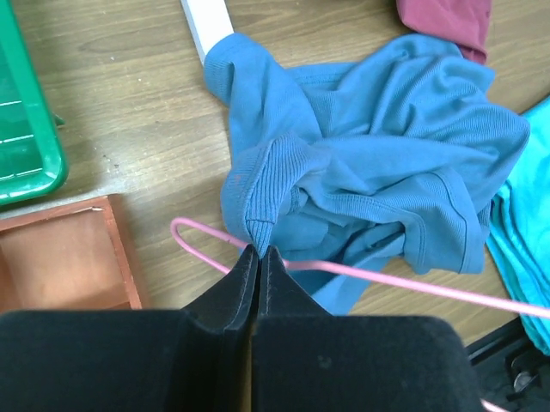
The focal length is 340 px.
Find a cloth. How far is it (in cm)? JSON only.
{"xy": [373, 160], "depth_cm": 27.6}
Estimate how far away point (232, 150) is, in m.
0.287
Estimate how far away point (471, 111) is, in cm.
30.9
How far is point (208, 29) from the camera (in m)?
0.263
